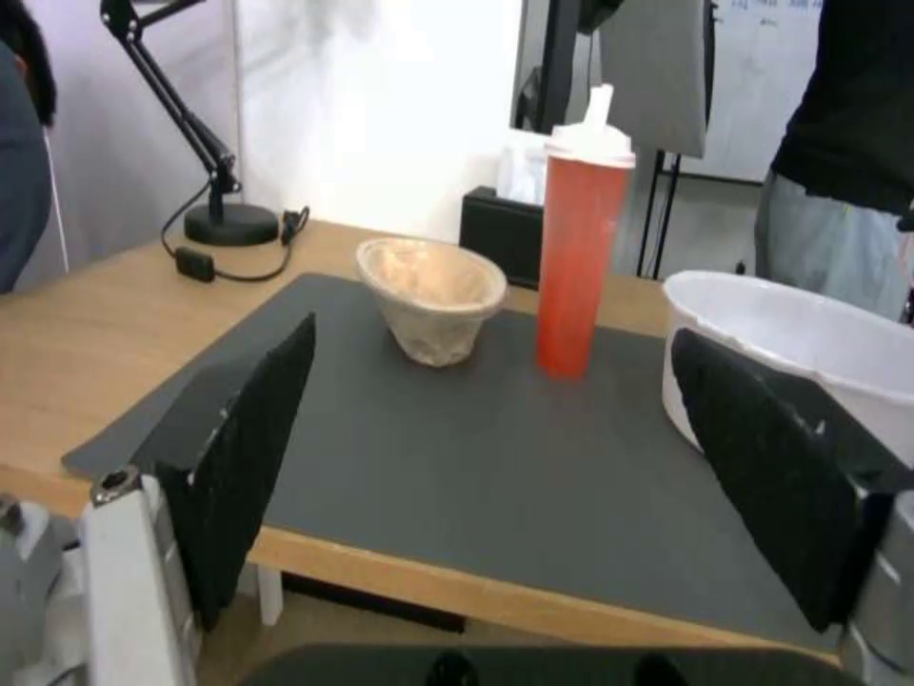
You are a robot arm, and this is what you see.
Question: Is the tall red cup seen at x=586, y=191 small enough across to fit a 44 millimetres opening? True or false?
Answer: False.

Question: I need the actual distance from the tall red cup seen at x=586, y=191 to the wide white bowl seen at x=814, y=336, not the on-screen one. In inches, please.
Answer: 11

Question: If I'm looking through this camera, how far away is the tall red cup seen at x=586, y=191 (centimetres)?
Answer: 43

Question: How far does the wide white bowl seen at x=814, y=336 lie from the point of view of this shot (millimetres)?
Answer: 483

